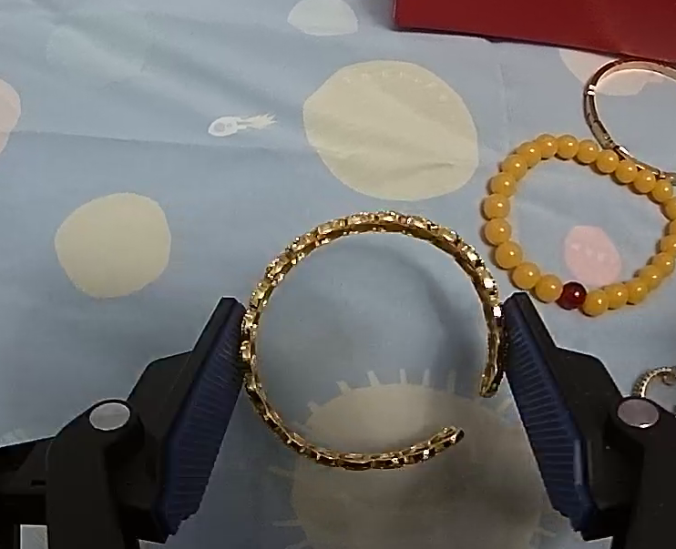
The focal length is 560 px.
<question>whether pixel (234, 313) is farther from the viewer than pixel (648, 342)</question>
<answer>No</answer>
<question>If I drew a straight line from pixel (672, 181) to pixel (280, 379), how long would it be?</question>
<answer>5.5 inches</answer>
<question>please estimate depth for pixel (242, 453)</question>
<answer>5.3 inches</answer>
<question>Quick one: depth of pixel (429, 261)?</question>
<answer>6.0 inches</answer>
<question>how far is it pixel (242, 453) to pixel (189, 265)</question>
<answer>2.1 inches</answer>
